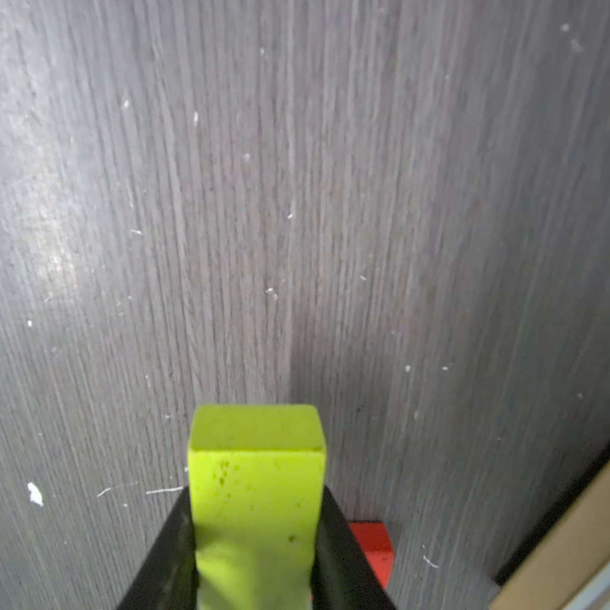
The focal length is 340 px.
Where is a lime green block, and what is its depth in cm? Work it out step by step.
Position in the image: (258, 452)
Opposite edges: (191, 507), (319, 507)
Size in pixels = 319 - 191 = 128 px
True size ≈ 2.8 cm
Distance from the camera = focal length * true size / size in pixels = 340 * 2.8 / 128 = 7.4 cm
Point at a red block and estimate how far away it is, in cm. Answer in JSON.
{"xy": [370, 535], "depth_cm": 15.4}
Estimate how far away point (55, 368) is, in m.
0.128
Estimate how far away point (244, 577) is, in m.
0.083
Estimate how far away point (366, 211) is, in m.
0.110
